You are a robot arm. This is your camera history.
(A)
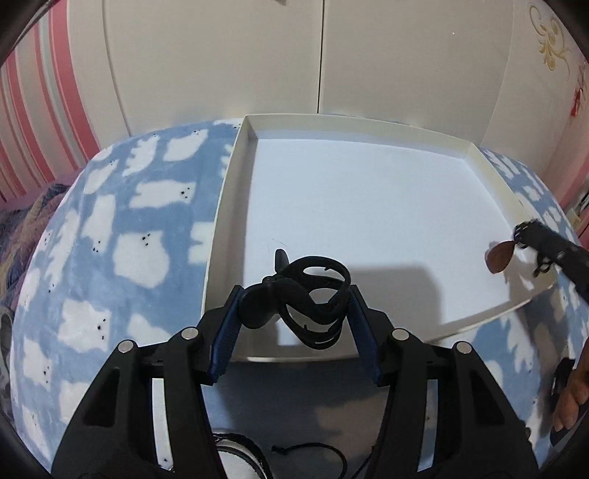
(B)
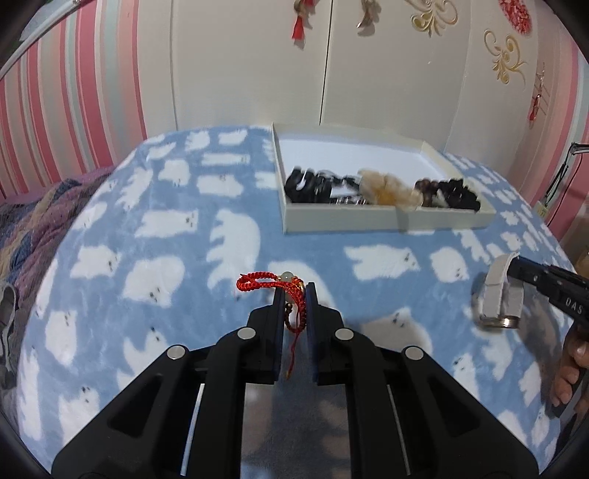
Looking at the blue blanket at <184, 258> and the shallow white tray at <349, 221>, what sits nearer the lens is the blue blanket.
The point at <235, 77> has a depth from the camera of three hundred sixty-three millimetres.
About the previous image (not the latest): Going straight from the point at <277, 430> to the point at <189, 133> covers three hundred twenty-eight millimetres.
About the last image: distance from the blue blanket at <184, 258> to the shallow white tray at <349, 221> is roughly one hundred sixty millimetres
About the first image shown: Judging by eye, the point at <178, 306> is one hundred thirty-two millimetres from the camera.
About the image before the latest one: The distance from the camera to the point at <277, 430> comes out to ninety millimetres.
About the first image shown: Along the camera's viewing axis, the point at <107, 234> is one hundred sixty-two millimetres out.
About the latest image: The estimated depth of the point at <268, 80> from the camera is three hundred seventy-nine millimetres.
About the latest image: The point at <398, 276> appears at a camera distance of one hundred ninety-three millimetres.
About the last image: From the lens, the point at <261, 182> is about two hundred seventy-nine millimetres away.
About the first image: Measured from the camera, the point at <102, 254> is one hundred forty-nine millimetres away.
